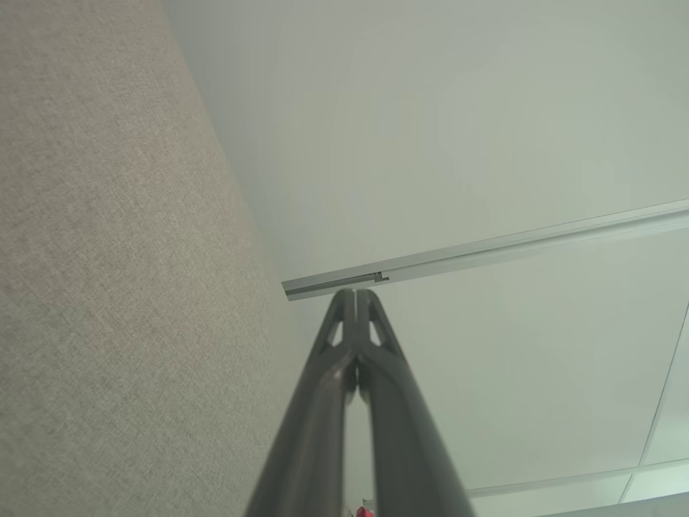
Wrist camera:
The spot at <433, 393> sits 1004 millimeters from the camera.
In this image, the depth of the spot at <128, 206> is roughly 232 millimeters.
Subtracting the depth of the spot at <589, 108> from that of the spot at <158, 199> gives -337 millimeters.
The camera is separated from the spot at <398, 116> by 662 millimeters.
